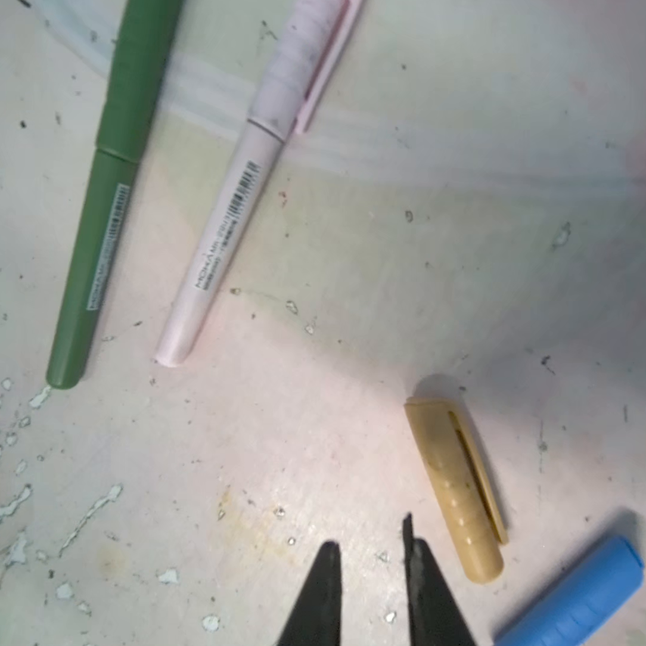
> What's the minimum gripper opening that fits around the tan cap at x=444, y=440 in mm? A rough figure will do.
That'd be about 18 mm.
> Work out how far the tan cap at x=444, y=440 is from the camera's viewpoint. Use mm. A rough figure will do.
About 129 mm from the camera.
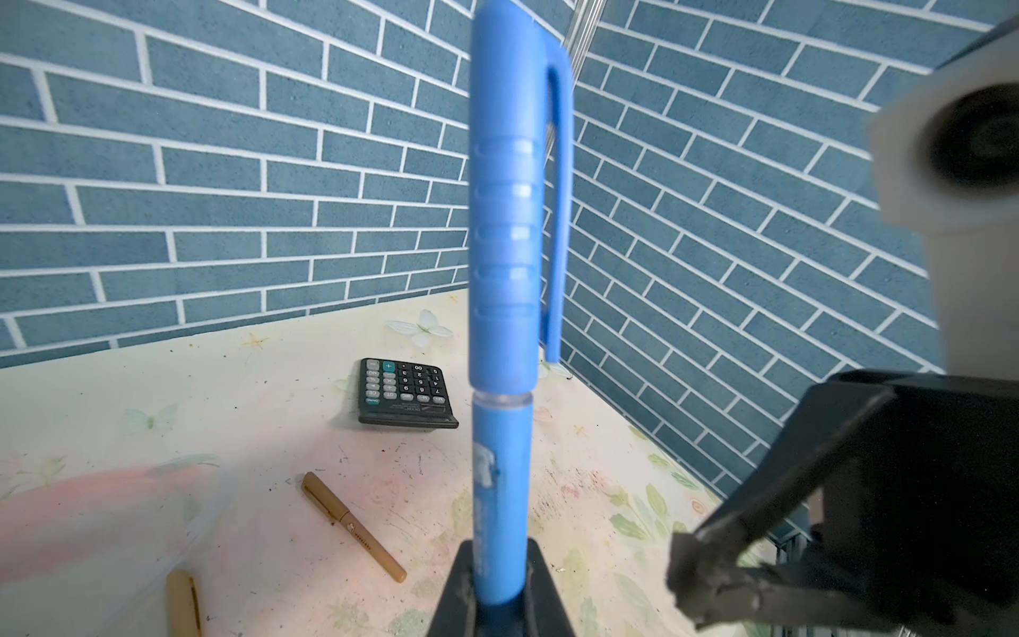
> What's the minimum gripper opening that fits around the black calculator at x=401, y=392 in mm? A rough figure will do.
That'd be about 116 mm.
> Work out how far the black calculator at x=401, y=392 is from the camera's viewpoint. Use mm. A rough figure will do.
About 475 mm from the camera.
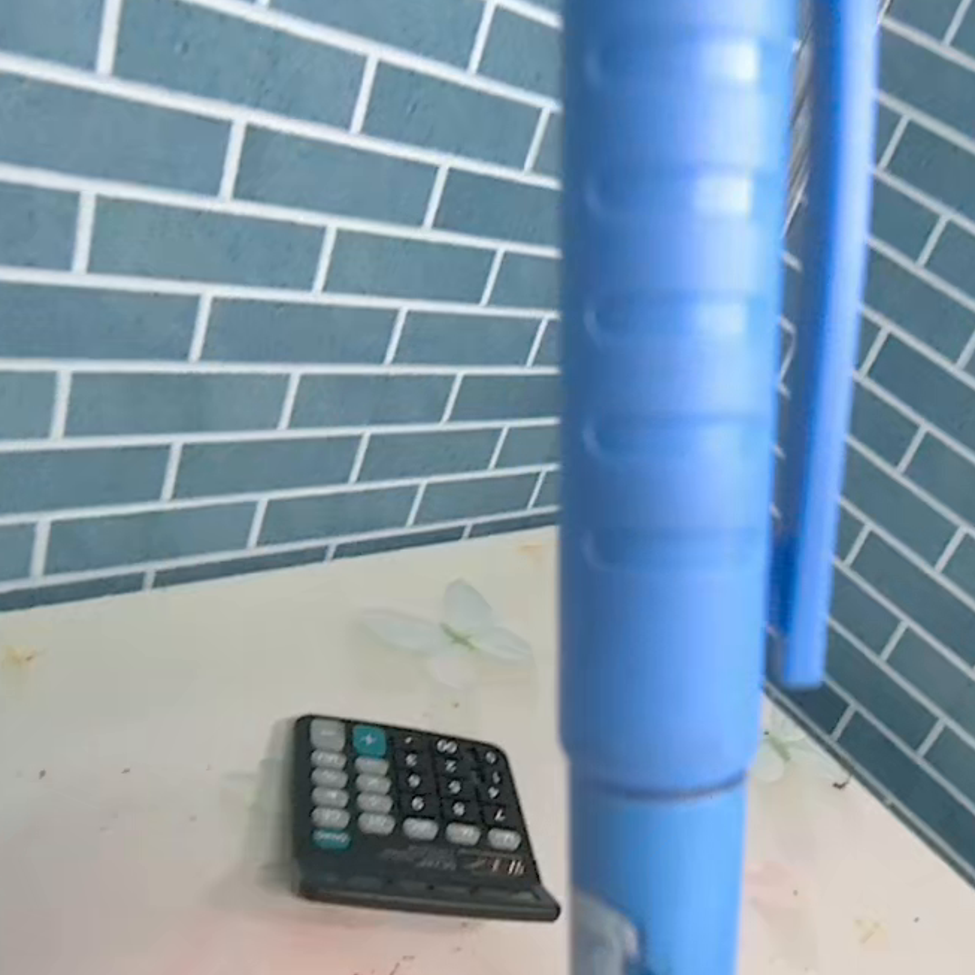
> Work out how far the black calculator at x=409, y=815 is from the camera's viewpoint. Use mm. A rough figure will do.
About 497 mm from the camera.
